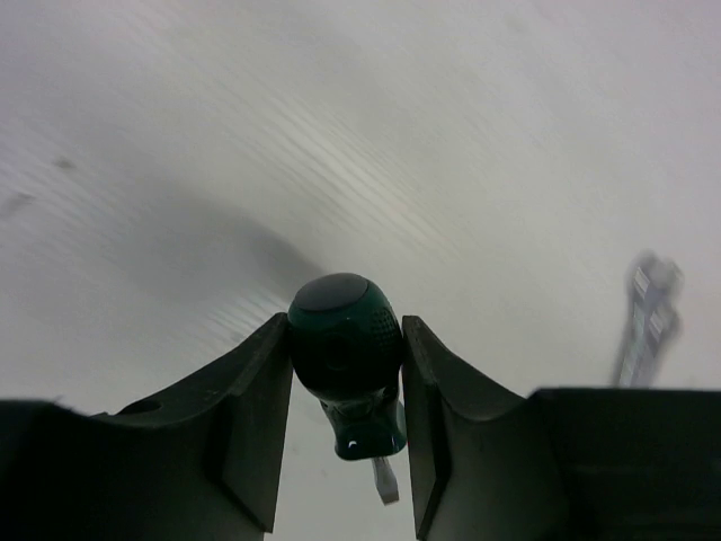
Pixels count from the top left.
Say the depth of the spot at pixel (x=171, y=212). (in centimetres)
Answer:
16.5 cm
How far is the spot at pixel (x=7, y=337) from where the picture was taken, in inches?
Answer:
6.4 in
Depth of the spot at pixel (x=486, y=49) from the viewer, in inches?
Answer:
7.1 in
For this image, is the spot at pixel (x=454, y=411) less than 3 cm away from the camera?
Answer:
nope
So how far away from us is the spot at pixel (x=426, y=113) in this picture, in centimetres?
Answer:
18.1 cm
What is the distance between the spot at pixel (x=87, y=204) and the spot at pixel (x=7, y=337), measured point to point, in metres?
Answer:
0.059 m
